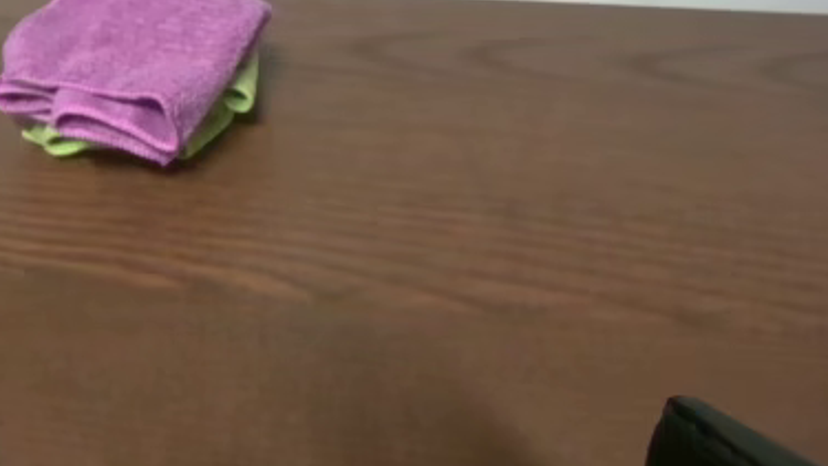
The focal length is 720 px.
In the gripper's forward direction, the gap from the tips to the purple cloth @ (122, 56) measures 31.5 cm.
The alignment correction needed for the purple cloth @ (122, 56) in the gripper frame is 10.6 cm to the left and 4.2 cm down.
